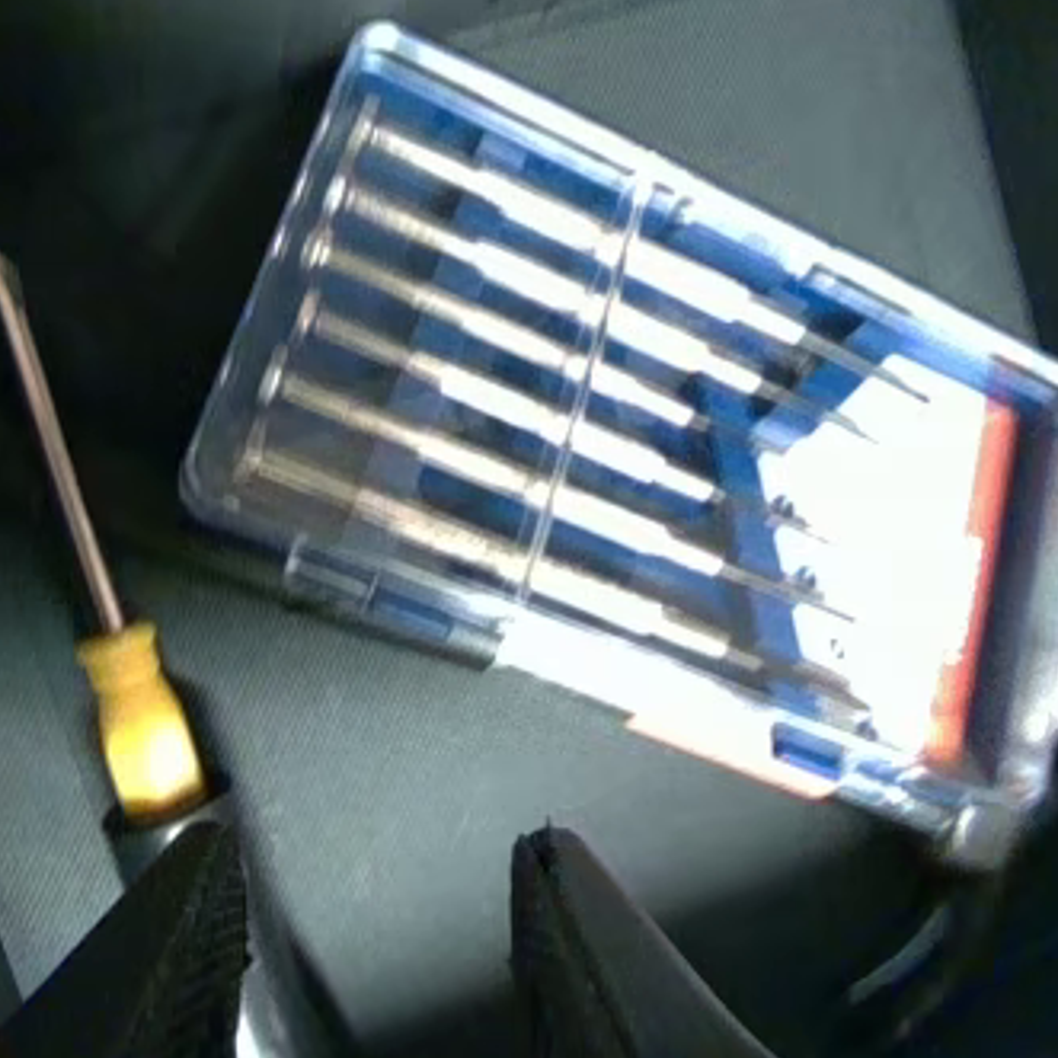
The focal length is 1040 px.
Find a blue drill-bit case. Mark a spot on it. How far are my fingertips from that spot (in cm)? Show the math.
Where the fingertips would meet: pixel (376, 880), depth ~ 9.5 cm
Blue drill-bit case: pixel (612, 442), depth ~ 14.6 cm
Ahead = object depth - fingertip depth = 14.6 - 9.5 = 5.1 cm
Right of the fingertips ~ 3.2 cm
Down from the fingertips ~ -4.4 cm
Distance = sqrt(ahead**2 + right**2 + down**2) = sqrt(5.1**2 + 3.2**2 + (-4.4)**2) = 7.5 cm
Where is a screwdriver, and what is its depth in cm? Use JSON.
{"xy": [148, 746], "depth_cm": 13.4}
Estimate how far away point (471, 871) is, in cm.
16.1
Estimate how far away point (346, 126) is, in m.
0.139
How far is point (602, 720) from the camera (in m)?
0.165
